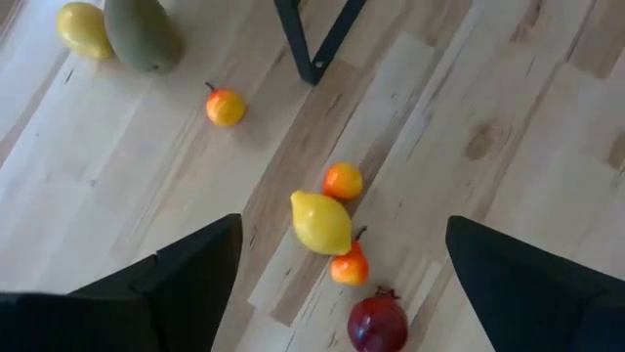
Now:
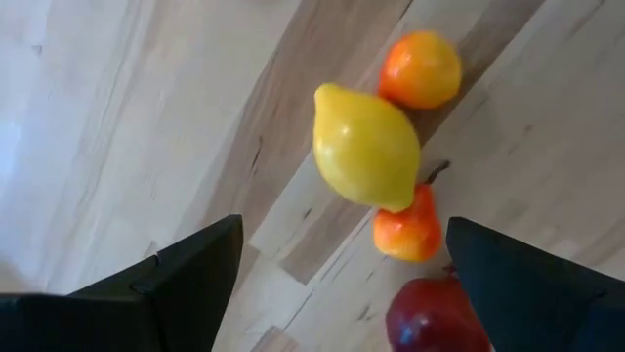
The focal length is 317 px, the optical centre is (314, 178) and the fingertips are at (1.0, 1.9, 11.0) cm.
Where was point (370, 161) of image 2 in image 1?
[326, 227]
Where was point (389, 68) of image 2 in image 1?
[327, 181]
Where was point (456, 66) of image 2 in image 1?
[359, 177]
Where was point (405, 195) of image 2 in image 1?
[347, 245]
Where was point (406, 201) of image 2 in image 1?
[348, 248]
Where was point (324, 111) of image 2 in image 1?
[298, 205]
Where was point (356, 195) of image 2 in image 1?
[320, 247]
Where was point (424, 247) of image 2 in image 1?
[361, 274]
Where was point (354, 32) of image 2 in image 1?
[306, 164]
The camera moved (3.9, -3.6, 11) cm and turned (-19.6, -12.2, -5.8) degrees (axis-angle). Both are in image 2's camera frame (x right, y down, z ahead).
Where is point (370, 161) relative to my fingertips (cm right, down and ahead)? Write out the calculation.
Match in image 1: (326, 227)
Lens distortion: small
Corrected for the turn = (326, 227) rotated by (19.6, 12.2, 5.8) degrees = (396, 122)
Disparity in y = 122 − 161 = -39 px
Pixels from centre = 122 − 178 = -56 px
Depth = (focal length × move down − pixels from centre × move ahead) / disparity = (317 × (-3.6) − (-56) × 11) / (-39) = (-1141.2 − (-616)) / (-39) = -525.2 / (-39) = 13.5 cm
Right of the camera = (x − centre x) × depth / focal length = (370 − 314) × 13.5 / 317 = 2.4 cm
Down from the camera = (y − centre y) × depth / focal length = (161 − 178) × 13.5 / 317 = -0.7 cm
From the fingertips = (right, down, depth) − fingertips = (2.4, -0.7, 13.5) − (1.0, 1.9, 11.0) = (1.4, -2.6, 2.5) cm
Would the fingertips close on that exact spot? no
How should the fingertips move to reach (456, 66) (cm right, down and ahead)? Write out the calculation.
Match in image 1: (359, 177)
Lens distortion: small, but there's too little parallax to triangulate reliably
Depth ≈ 12.7 cm
Right of the camera = (x − centre x) × depth / focal length = (456 − 314) × 12.7 / 317 = 5.7 cm
Down from the camera = (y − centre y) × depth / focal length = (66 − 178) × 12.7 / 317 = -4.5 cm
From the fingertips = (right, down, depth) − fingertips = (5.7, -4.5, 12.7) − (1.0, 1.9, 11.0) = (4.7, -6.4, 1.7) cm
Would the fingertips close on that exact spot? no
